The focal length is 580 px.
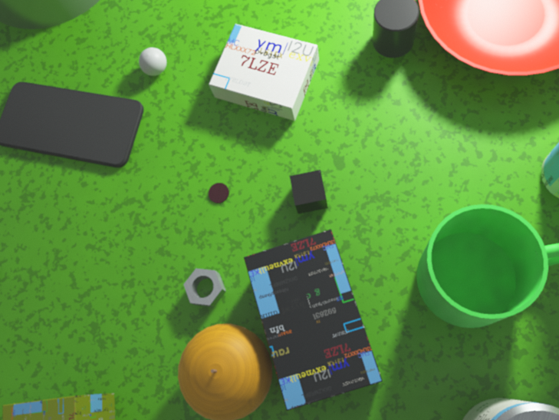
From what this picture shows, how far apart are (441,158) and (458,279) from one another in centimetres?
11.7

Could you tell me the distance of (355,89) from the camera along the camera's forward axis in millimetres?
587

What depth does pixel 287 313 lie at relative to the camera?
0.47 metres

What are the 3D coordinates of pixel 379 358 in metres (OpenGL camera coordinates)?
(0.088, -0.131, -0.513)

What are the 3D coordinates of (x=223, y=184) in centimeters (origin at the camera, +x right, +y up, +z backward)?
(-5.6, 2.5, -57.4)

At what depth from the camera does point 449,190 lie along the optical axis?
1.791ft

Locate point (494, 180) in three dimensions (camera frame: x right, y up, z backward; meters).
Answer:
(0.201, 0.028, -0.543)

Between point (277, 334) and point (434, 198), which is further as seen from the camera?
point (434, 198)

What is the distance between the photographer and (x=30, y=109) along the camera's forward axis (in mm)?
620

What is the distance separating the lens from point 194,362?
1.521 feet

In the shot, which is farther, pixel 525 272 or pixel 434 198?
pixel 434 198

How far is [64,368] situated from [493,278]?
404mm

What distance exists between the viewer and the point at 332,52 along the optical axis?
1.973ft

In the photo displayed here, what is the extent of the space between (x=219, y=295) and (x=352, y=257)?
12.8cm

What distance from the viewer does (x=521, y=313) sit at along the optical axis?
1.666 ft

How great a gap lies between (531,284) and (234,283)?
256 millimetres

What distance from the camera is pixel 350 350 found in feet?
1.48

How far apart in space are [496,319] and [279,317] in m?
0.17

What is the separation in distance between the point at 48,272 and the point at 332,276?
293mm

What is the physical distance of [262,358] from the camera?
474mm
